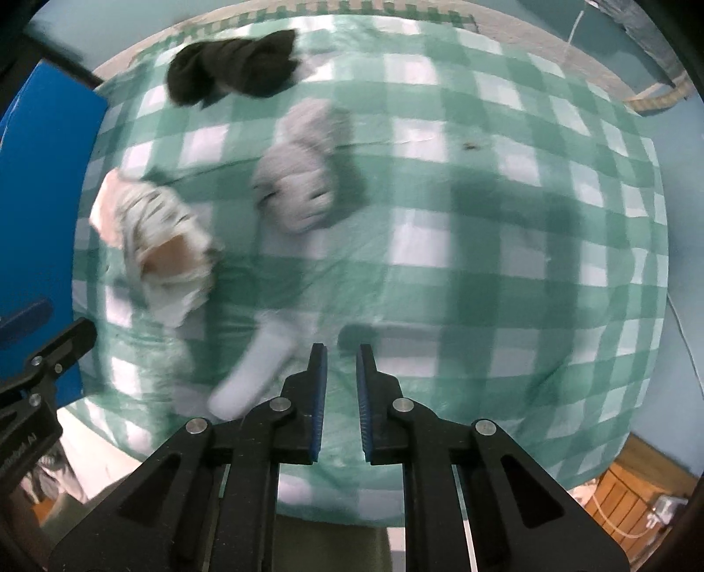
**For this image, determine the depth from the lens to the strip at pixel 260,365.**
5.9 in

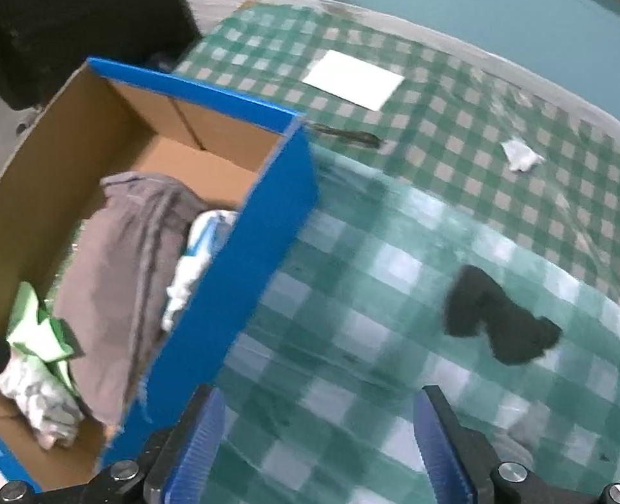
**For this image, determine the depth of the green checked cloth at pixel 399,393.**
10.8 in

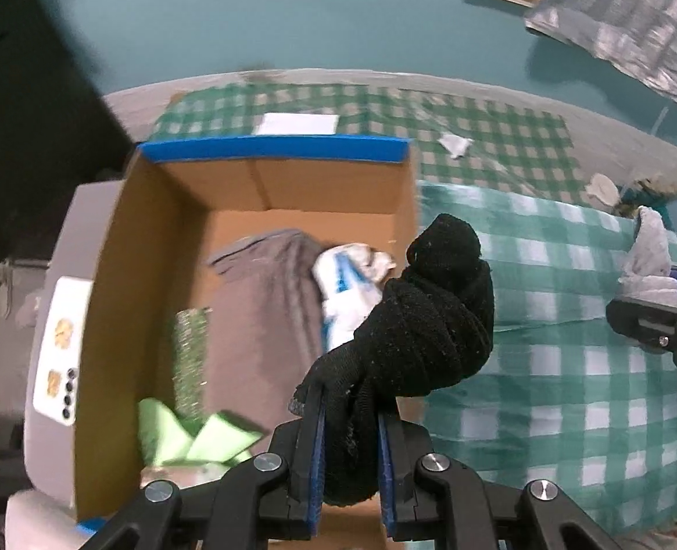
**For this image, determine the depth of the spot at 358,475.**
3.9 in

